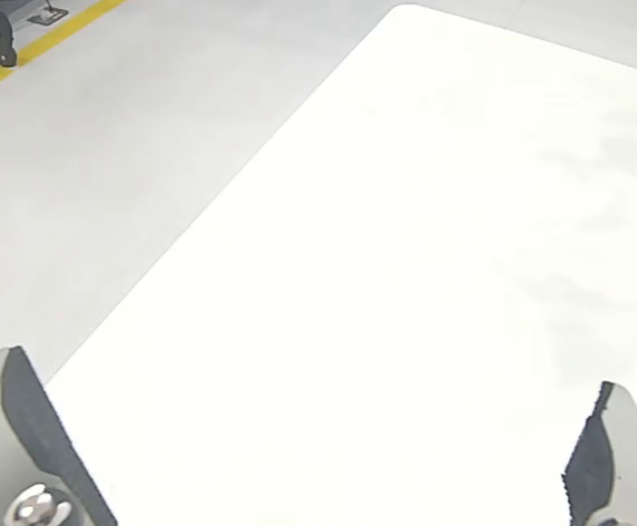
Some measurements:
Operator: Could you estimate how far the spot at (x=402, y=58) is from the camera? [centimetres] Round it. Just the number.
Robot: 71
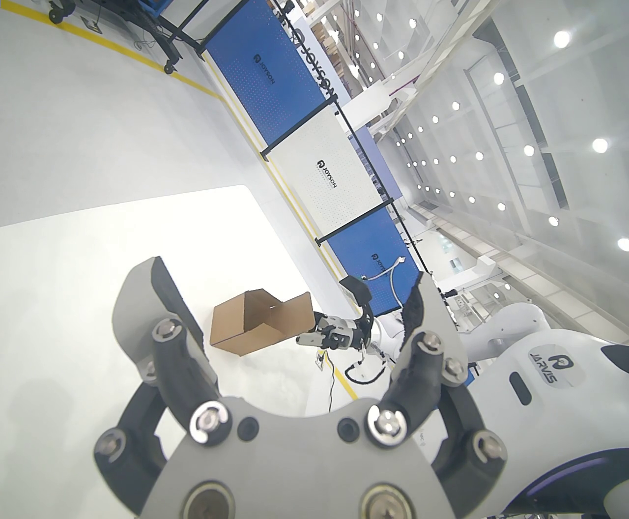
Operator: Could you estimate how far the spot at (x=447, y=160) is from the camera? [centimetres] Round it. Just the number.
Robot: 602
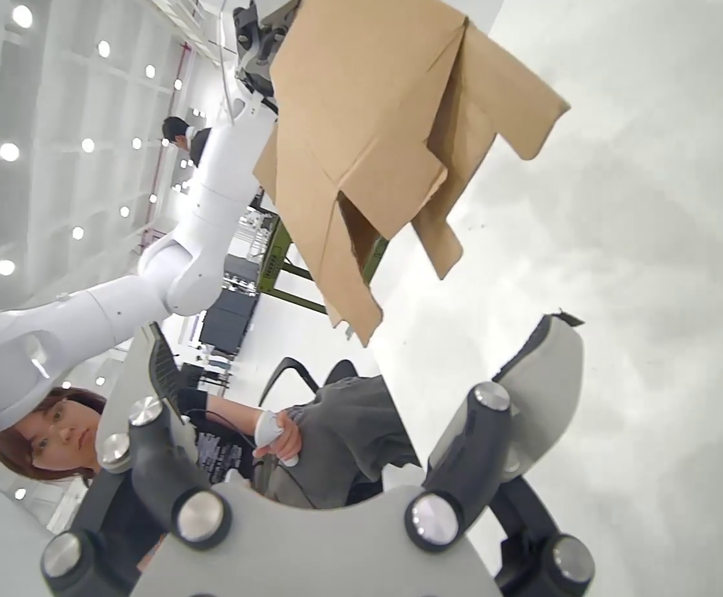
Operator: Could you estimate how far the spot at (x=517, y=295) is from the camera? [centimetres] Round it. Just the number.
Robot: 31
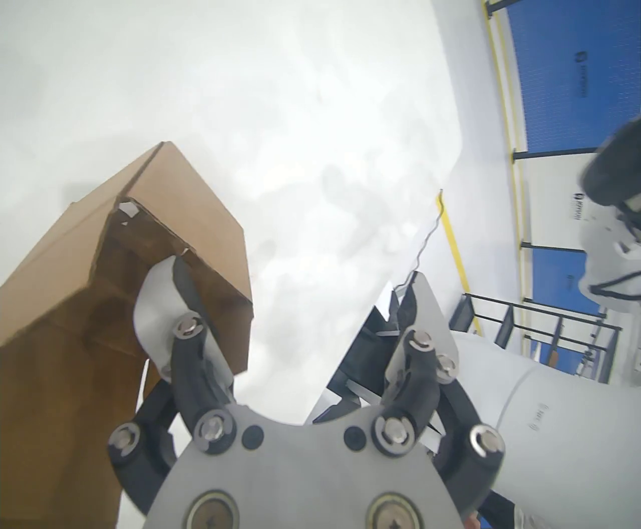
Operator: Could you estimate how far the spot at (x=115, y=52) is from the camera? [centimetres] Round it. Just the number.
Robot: 15
